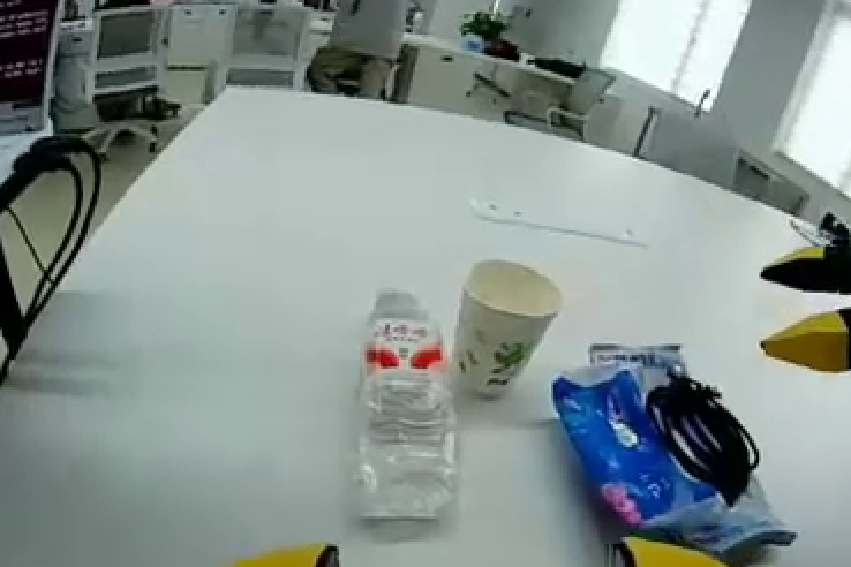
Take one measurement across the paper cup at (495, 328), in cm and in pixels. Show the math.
Physical size ≈ 5.9 cm
Edges: (459, 306), (534, 352)
Apparent size = √((534 − 459)² + (352 − 306)²) = 88 px
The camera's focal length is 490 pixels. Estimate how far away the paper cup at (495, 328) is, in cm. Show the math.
Distance from the camera = focal length × physical size / apparent size = 490 × 5.9 / 88 = 32.9 cm
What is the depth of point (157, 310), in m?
0.329
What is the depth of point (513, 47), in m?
3.392
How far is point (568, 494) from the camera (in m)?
0.303
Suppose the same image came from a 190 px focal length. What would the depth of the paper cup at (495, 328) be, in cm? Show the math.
Distance from the camera = focal length × physical size / apparent size = 190 × 5.9 / 88 = 12.7 cm
